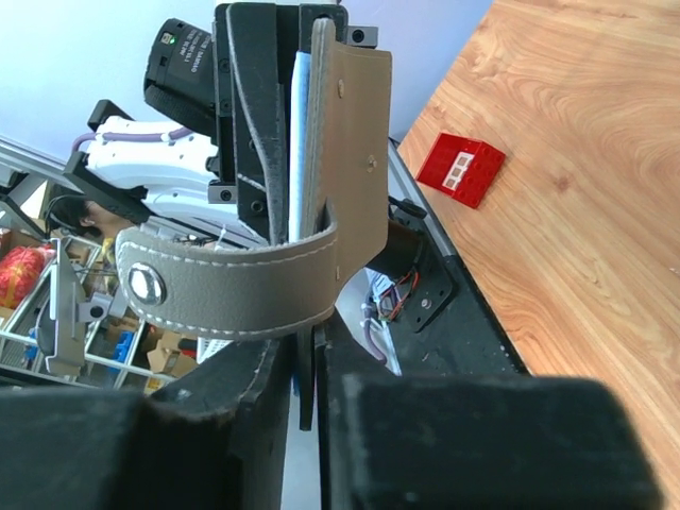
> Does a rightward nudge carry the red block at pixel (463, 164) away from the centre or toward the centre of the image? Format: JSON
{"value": "away from the centre"}
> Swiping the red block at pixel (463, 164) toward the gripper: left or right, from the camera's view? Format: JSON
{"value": "left"}
